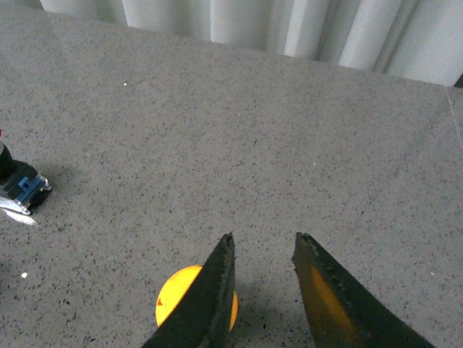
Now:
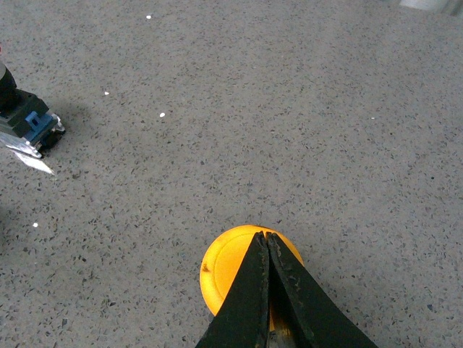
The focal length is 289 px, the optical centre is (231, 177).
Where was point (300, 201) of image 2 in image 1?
[252, 239]
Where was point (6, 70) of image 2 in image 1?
[4, 146]
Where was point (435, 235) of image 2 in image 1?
[364, 261]
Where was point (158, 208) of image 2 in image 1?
[133, 253]
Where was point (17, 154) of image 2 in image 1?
[8, 212]
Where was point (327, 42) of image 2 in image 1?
[276, 100]
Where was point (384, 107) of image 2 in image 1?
[323, 154]
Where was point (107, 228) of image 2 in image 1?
[88, 273]
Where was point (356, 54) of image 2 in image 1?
[300, 109]
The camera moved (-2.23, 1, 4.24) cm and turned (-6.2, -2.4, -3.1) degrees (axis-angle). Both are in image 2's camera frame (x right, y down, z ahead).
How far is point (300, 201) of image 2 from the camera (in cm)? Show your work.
In image 1: (252, 239)
Lens distortion: small
Corrected for the turn = (252, 239) rotated by (6.2, 2.4, 3.1) degrees = (261, 208)
Parallax in x = 261 - 300 = -39 px
Pixels from centre = 261 - 231 = 30 px
Depth = (focal length * move right - pixels from centre * move ahead) / parallax = (289 * (-2.23) - 30 * 4.24) / (-39) = (-644.47 - 127.2) / (-39) = -771.67 / (-39) = 19.8 cm
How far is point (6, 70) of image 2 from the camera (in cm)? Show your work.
In image 1: (4, 146)
Lens distortion: small
Corrected for the turn = (4, 146) rotated by (6.2, 2.4, 3.1) degrees = (22, 103)
Parallax in y = 103 - 70 = 33 px
Pixels from centre = 103 - 177 = -74 px
Depth = (focal length * move down - pixels from centre * move ahead) / parallax = (289 * 1 - (-74) * 4.24) / 33 = (289 - (-313.76)) / 33 = 602.76 / 33 = 18.3 cm
